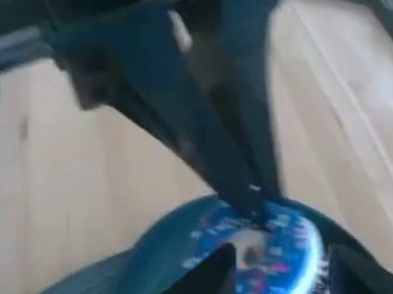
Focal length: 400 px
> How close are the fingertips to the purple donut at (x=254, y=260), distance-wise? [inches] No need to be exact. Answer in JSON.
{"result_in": 1}
